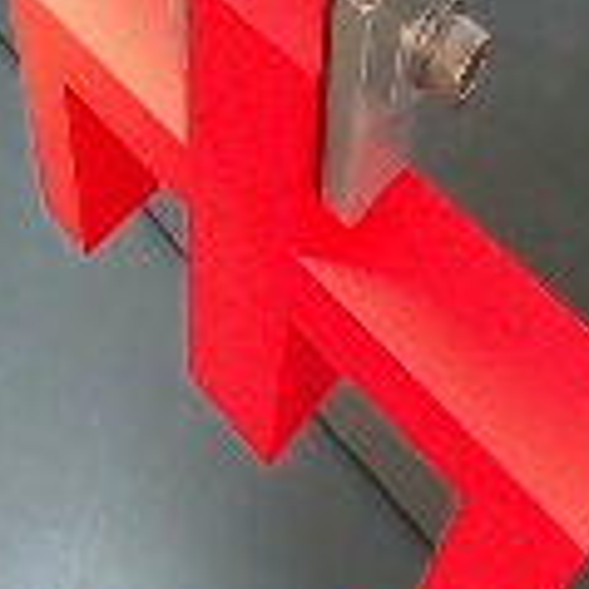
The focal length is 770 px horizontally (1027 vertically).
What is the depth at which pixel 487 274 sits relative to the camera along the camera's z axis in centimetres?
14.6

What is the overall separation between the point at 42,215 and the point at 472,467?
1.246ft

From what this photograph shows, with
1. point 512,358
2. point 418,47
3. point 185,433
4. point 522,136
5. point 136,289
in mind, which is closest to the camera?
point 418,47

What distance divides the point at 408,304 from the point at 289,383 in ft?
0.147

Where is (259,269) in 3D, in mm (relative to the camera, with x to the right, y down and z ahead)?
(-7, -4, 156)

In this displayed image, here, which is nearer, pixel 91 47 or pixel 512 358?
pixel 512 358

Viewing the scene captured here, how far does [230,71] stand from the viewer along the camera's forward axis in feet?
0.443

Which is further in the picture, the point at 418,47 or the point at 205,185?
the point at 205,185

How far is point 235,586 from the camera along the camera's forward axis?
1.240 feet

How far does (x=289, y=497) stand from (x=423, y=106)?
0.161 m

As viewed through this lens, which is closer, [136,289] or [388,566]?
[388,566]

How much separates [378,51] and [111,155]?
4.60 inches

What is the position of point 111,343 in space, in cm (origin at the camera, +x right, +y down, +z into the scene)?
(-10.3, 2.1, 42.9)

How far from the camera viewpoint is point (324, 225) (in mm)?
146

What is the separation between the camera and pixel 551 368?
5.41 inches

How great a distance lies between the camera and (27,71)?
193 mm

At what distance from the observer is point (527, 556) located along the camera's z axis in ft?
0.444

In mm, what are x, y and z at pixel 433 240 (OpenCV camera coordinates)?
(26, -8, 148)

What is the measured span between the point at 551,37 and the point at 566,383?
0.775ft

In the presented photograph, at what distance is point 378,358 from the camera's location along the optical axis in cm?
14.1

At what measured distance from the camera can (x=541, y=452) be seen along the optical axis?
13.0cm

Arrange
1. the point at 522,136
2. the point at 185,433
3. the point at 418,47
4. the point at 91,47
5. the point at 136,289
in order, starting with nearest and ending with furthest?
the point at 418,47 < the point at 91,47 < the point at 522,136 < the point at 185,433 < the point at 136,289

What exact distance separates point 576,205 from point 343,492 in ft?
0.509
